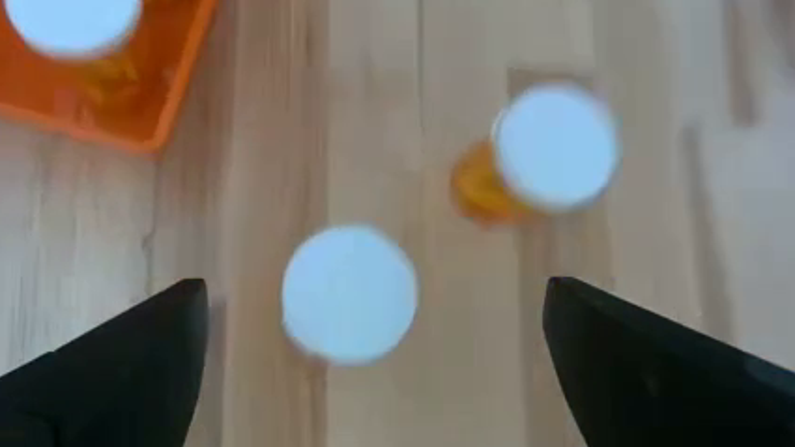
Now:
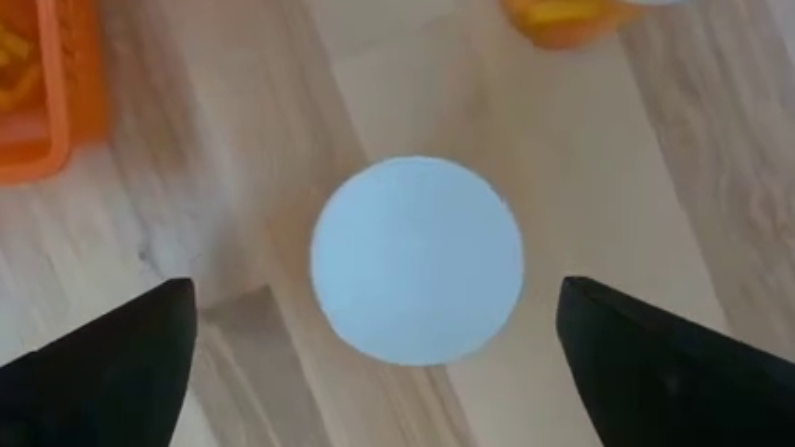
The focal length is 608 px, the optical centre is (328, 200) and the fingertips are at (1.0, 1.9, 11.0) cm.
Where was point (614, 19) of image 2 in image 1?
[514, 215]
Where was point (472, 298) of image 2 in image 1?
[380, 322]
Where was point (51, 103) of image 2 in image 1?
[165, 111]
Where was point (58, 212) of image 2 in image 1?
[98, 189]
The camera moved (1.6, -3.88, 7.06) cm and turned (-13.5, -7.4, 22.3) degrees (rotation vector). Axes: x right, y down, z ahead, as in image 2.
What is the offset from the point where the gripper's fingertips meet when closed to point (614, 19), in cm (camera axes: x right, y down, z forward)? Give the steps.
Same point in image 1: (514, 215)
Lens distortion: small
Corrected for the turn = (514, 215) rotated by (13.5, 7.4, -22.3) degrees = (573, -25)
Disparity in y = -25 - 19 = -44 px
Pixels from centre = -25 - 200 = -225 px
Depth = (focal length * move down - pixels from centre * move ahead) / disparity = (608 * (-3.88) - (-225) * 7.06) / (-44) = (-2359.04 - (-1588.5)) / (-44) = -770.54 / (-44) = 17.5 cm
Right of the camera = (x - centre x) * depth / focal length = (614 - 328) * 17.5 / 608 = 8.2 cm
Down from the camera = (y - centre y) * depth / focal length = (19 - 200) * 17.5 / 608 = -5.2 cm
From the fingertips = (right, down, depth) - fingertips = (8.2, -5.2, 17.5) - (1.0, 1.9, 11.0) = (7.2, -7.1, 6.5) cm
If I closed now, would that point be between the fingertips? no
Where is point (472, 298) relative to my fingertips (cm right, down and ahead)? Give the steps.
Same point in image 1: (380, 322)
Lens distortion: small
Corrected for the turn = (380, 322) rotated by (13.5, 7.4, -22.3) degrees = (473, 137)
Disparity in y = 137 - 298 = -161 px
Pixels from centre = 137 - 200 = -63 px
Depth = (focal length * move down - pixels from centre * move ahead) / disparity = (608 * (-3.88) - (-63) * 7.06) / (-161) = (-2359.04 - (-444.78)) / (-161) = -1914.26 / (-161) = 11.9 cm
Right of the camera = (x - centre x) * depth / focal length = (472 - 328) * 11.9 / 608 = 2.8 cm
Down from the camera = (y - centre y) * depth / focal length = (298 - 200) * 11.9 / 608 = 1.9 cm
From the fingertips = (right, down, depth) - fingertips = (2.8, 1.9, 11.9) - (1.0, 1.9, 11.0) = (1.8, 0.0, 0.9) cm
If I closed now, would that point be between the fingertips? maybe
